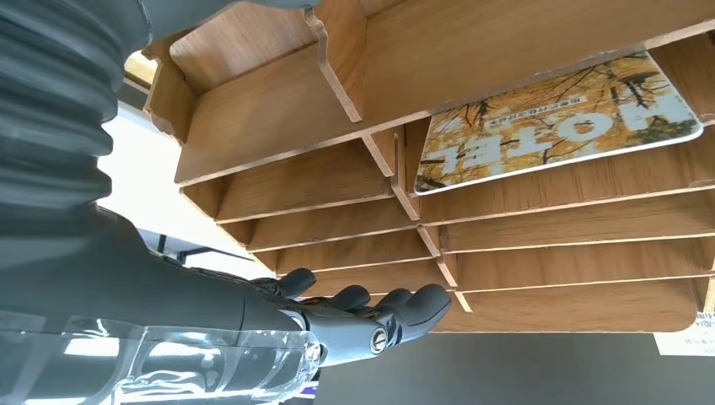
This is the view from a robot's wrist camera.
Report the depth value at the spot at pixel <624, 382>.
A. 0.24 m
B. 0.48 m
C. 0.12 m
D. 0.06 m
A
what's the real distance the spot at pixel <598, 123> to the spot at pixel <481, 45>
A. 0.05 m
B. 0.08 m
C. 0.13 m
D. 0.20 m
A
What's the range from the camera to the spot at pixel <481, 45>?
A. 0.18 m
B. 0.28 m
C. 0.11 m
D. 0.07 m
C
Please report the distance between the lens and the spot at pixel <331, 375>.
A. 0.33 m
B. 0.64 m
A
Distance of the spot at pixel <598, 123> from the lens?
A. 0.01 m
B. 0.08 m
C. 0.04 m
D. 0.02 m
B
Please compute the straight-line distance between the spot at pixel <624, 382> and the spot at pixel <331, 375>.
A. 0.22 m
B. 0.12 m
A
